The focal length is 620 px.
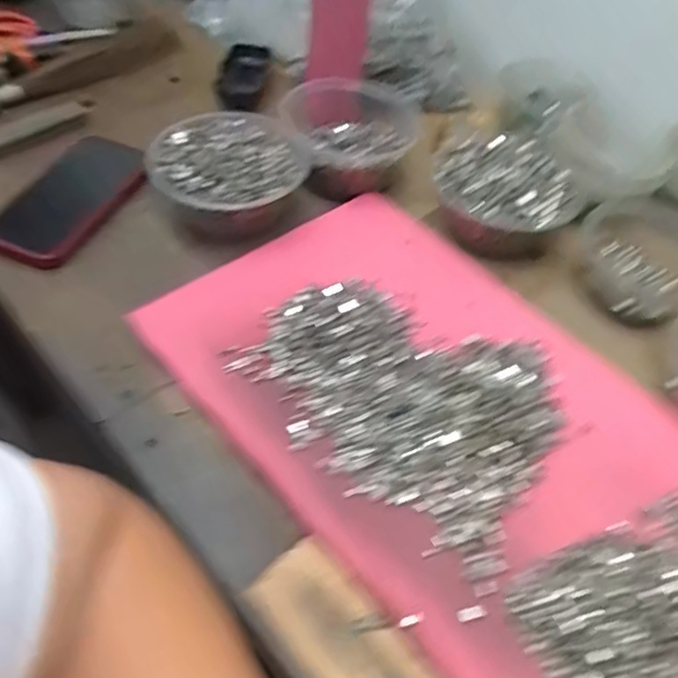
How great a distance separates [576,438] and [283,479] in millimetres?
215

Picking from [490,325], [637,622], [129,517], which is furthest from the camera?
[490,325]

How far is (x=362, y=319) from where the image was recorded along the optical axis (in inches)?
19.18

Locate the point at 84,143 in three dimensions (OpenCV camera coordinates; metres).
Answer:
(-0.249, -0.192, 0.609)

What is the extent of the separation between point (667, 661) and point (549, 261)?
347mm

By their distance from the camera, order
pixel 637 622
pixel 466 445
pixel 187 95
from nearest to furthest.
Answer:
pixel 637 622 → pixel 466 445 → pixel 187 95

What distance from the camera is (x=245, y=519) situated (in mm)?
402

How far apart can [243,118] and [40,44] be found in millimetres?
326

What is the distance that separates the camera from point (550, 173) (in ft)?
1.870

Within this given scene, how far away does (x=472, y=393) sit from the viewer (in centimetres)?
45.6

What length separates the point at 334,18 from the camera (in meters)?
0.684

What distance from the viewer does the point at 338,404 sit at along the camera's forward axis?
1.472ft

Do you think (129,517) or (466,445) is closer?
(129,517)

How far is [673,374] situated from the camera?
0.487m

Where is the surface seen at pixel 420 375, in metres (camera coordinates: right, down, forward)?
(0.061, 0.027, 0.464)

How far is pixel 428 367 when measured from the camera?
0.470 meters

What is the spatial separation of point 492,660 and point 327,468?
0.495ft

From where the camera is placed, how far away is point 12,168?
61.3 cm

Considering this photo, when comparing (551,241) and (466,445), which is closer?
(466,445)

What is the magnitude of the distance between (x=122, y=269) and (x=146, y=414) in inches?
6.58

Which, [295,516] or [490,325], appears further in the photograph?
[490,325]

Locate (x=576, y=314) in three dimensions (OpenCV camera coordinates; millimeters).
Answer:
(218, -22, 573)

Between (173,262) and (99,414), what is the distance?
0.562ft
